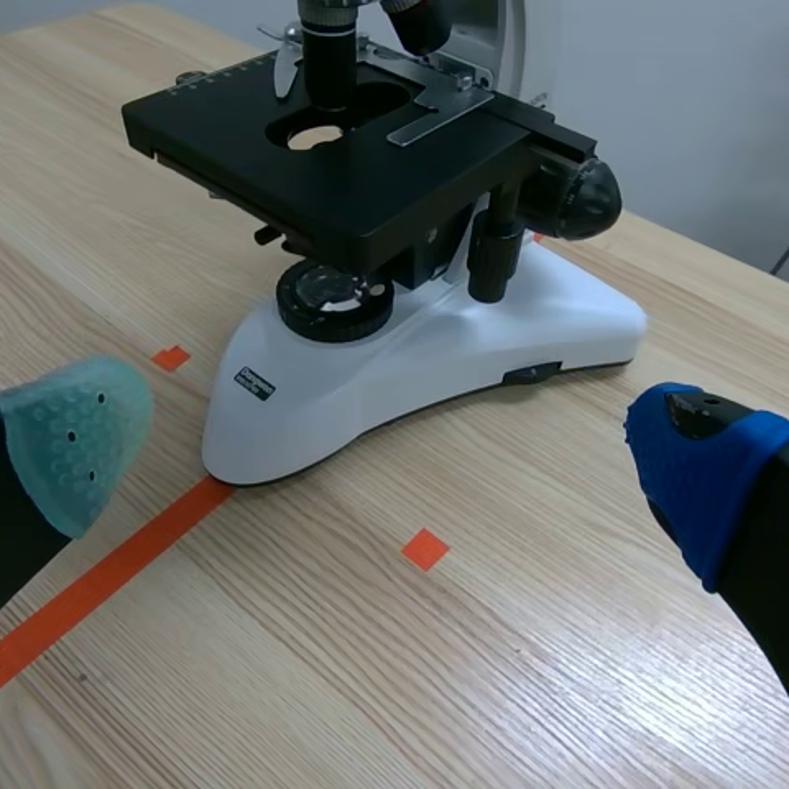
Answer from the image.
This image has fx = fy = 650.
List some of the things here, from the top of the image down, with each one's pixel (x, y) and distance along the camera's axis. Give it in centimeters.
white and black microscope: [411, 191]; 24.8 cm
orange tape strip: [170, 359]; 42.7 cm
orange tape square: [426, 549]; 35.4 cm

